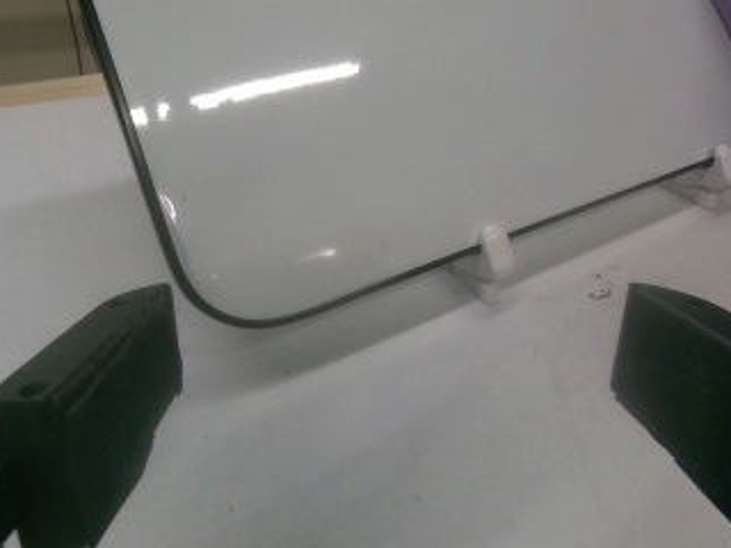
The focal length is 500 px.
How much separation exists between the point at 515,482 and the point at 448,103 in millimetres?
144

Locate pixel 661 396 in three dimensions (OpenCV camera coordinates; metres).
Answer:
(0.049, 0.020, 0.085)

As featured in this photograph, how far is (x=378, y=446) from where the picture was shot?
0.558ft

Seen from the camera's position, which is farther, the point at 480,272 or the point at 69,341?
the point at 480,272

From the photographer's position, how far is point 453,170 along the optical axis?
20.4 centimetres

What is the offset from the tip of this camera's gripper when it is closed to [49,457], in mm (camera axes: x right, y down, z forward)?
(-44, 15, -55)

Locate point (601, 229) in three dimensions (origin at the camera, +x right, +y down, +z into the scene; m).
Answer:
(0.127, -0.024, 0.271)

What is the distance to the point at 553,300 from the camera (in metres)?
0.229

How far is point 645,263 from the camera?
0.254 meters

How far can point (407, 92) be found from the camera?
0.195 m

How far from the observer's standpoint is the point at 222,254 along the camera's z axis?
16.4cm

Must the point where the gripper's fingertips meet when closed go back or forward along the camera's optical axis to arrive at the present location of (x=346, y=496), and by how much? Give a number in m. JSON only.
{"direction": "forward", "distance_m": 0.043}

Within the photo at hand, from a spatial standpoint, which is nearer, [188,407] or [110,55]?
[110,55]

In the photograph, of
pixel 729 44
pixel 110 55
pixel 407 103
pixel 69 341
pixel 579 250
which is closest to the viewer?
pixel 69 341

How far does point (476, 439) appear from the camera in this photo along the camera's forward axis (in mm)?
175

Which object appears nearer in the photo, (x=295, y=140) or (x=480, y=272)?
(x=295, y=140)

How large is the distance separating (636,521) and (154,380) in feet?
0.511

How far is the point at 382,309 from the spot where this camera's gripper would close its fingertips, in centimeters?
10.3

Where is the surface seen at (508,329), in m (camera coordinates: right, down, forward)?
(0.060, 0.024, 0.213)

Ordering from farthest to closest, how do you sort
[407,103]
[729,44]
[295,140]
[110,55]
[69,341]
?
[729,44] → [407,103] → [295,140] → [110,55] → [69,341]

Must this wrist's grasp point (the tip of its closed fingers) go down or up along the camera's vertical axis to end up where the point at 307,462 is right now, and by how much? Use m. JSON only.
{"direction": "down", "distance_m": 0.055}

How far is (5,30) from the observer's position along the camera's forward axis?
3.682 ft

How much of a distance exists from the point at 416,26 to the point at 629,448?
177 millimetres

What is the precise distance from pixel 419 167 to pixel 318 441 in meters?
0.110

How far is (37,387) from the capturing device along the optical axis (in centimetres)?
6.0

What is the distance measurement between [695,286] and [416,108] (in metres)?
0.163

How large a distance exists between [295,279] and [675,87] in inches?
9.17
